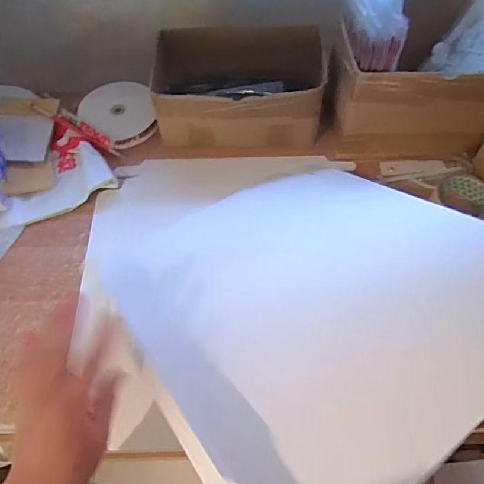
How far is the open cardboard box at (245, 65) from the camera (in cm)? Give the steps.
Endpoints: (150, 85), (323, 85)
Real size ≈ 29.2 cm
Size in the image = 323 − 150 = 173 px
Focal length ≈ 420 px
Depth = focal length × real size ÷ size in the image = 420 × 29.2 ÷ 173 = 70.9 cm
